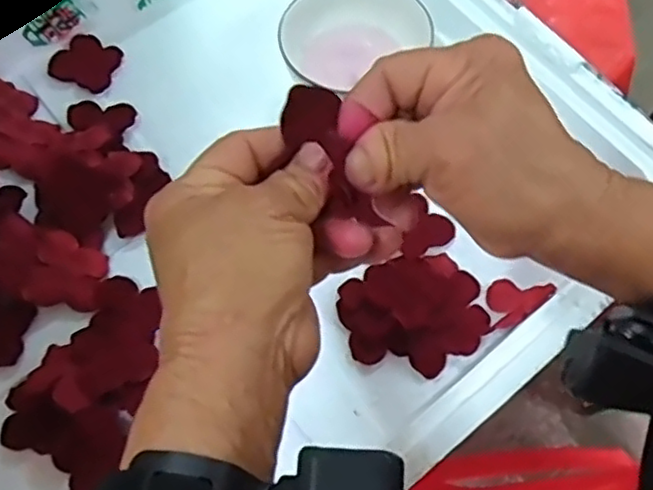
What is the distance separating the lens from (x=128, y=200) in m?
0.47

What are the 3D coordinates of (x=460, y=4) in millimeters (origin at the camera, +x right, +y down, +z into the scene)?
(105, -189, 521)

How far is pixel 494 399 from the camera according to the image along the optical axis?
395 mm

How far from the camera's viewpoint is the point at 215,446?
20.7 cm

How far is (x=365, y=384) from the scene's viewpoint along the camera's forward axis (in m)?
0.44

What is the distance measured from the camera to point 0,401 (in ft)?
1.40

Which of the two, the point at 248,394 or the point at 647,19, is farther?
the point at 647,19

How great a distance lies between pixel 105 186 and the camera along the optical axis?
466mm

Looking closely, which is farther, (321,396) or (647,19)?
(647,19)

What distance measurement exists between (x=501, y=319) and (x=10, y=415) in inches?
12.98

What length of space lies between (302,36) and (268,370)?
0.35 metres

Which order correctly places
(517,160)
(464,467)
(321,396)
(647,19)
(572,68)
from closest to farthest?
(517,160) < (321,396) < (572,68) < (464,467) < (647,19)

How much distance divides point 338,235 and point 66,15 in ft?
1.19

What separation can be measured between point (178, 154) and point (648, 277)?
35.6 cm

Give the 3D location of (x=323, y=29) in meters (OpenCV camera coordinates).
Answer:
(-0.002, -0.169, 0.520)

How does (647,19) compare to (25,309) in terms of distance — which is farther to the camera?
(647,19)

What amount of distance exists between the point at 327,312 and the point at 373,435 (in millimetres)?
87

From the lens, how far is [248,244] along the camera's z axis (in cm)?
23.4

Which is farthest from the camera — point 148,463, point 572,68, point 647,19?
point 647,19

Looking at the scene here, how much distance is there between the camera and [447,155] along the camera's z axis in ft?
0.79

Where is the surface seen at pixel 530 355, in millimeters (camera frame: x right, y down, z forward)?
(126, 68, 409)

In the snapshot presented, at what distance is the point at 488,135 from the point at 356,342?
0.776 feet

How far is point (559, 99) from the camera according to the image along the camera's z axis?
0.49m
